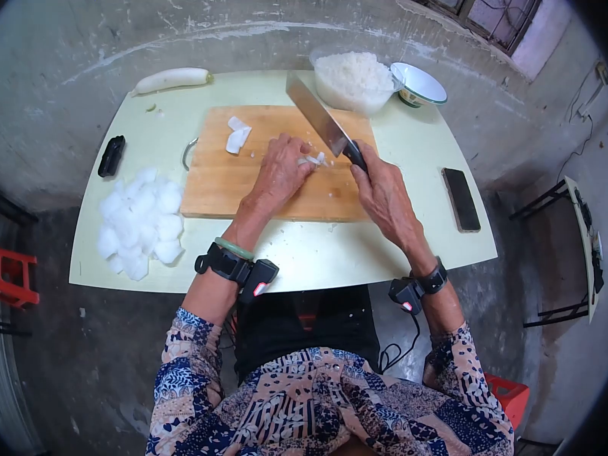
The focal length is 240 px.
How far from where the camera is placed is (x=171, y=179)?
1.293 feet

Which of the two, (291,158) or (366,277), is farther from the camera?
(366,277)

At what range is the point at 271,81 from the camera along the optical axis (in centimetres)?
53.0

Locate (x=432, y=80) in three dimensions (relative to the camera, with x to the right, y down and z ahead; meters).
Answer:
(0.404, -0.442, 0.529)

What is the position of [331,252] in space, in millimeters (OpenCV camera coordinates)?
(46, 42, 397)

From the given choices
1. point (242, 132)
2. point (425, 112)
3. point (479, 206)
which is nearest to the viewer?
point (242, 132)

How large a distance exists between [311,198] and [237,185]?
0.425 feet

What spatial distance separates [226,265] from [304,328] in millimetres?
366

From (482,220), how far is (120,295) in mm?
1481

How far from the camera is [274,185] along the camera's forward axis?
0.332 meters

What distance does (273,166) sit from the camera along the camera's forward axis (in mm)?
339

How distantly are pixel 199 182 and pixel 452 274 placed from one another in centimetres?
154.8

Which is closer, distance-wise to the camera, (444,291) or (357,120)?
(444,291)

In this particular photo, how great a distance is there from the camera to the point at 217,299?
12.04 inches

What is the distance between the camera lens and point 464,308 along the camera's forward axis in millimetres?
1183

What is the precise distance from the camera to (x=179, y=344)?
0.253 metres

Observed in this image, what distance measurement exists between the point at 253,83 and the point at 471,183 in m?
0.630

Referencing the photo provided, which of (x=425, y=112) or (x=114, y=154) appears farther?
(x=425, y=112)

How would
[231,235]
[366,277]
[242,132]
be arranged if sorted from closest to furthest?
[231,235] < [366,277] < [242,132]

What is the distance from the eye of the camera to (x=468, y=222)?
45.0cm

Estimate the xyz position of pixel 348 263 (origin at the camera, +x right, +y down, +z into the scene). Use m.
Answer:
(0.076, 0.061, 0.393)

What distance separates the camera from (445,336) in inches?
12.50

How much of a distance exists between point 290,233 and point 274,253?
0.045m
